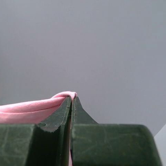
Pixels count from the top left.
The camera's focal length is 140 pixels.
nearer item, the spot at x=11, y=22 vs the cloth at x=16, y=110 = The cloth at x=16, y=110
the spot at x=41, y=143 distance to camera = 3.9 cm
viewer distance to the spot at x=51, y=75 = 74.1 cm
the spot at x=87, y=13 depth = 59.4 cm
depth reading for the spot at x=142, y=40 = 58.9 cm
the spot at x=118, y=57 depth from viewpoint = 63.3 cm
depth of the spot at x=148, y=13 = 55.0 cm
